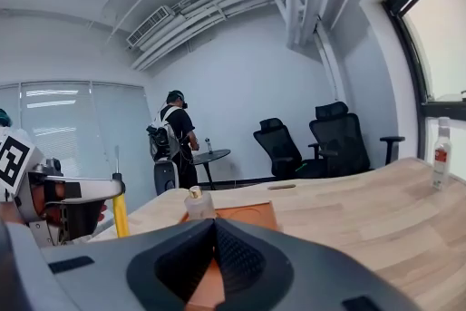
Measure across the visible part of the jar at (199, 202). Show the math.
Actual span ≈ 6.1 cm
Opposite edges: (186, 206), (212, 200)
Span in the image = √((212 − 186)² + (206 − 200)²) = 27 px
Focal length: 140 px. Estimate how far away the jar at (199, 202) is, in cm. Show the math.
Distance = focal length × actual span / span in the image = 140 × 6.1 / 27 = 31.6 cm
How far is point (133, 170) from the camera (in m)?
2.096
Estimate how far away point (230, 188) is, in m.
2.279
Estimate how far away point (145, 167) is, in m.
2.299
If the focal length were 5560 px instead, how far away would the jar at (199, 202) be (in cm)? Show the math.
Distance = focal length × actual span / span in the image = 5560 × 6.1 / 27 = 1256.1 cm
